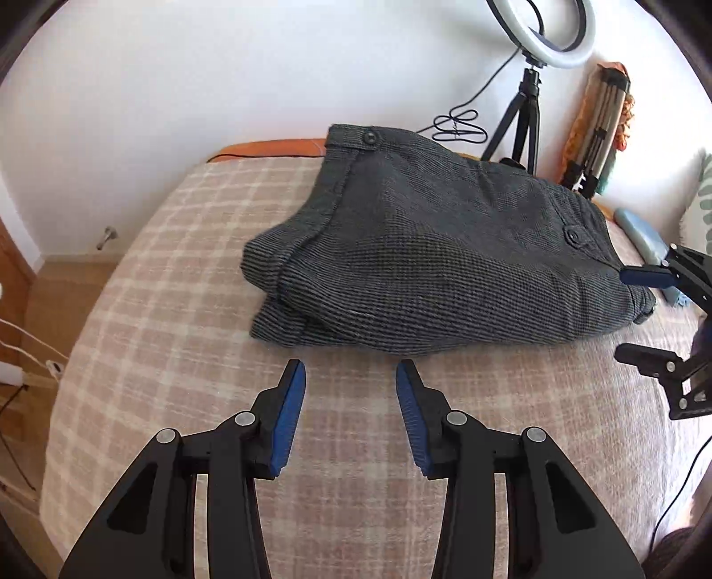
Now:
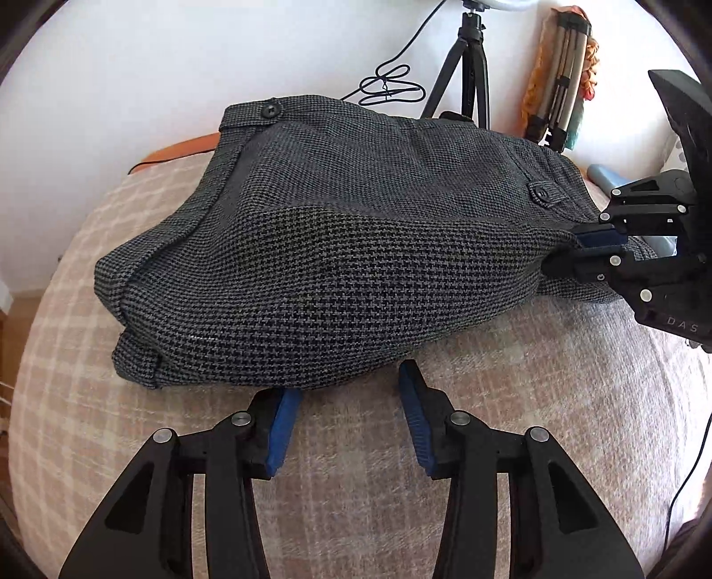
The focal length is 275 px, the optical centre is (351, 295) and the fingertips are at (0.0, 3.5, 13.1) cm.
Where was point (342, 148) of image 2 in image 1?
[430, 182]
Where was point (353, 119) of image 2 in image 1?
[436, 157]
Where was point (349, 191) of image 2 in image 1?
[440, 220]
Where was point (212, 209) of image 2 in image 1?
[335, 215]
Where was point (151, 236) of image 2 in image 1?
[289, 229]
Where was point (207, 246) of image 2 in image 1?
[339, 244]
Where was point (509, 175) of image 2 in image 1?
[550, 220]
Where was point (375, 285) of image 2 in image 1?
[472, 301]
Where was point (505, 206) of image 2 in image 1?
[546, 244]
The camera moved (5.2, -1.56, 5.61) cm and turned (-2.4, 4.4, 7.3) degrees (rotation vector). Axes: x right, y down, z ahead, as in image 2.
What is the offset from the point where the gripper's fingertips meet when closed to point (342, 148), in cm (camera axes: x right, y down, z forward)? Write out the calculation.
Same point in image 1: (430, 182)
Lens distortion: too large to triangulate
Estimated depth ≈ 19.7 cm
Right of the camera ≈ -0.7 cm
Down from the camera ≈ -11.7 cm
Offset = (right, down, depth) − fingertips = (-0.7, -11.7, 19.7) − (0.0, 3.5, 13.1) = (-0.7, -15.2, 6.6) cm
Between the fingers? no
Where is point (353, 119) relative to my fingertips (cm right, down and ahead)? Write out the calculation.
Same point in image 1: (436, 157)
Lens distortion: too large to triangulate
Estimated depth ≈ 21.1 cm
Right of the camera ≈ 0.2 cm
Down from the camera ≈ -15.8 cm
Offset = (right, down, depth) − fingertips = (0.2, -15.8, 21.1) − (0.0, 3.5, 13.1) = (0.2, -19.3, 8.0) cm
Between the fingers? no
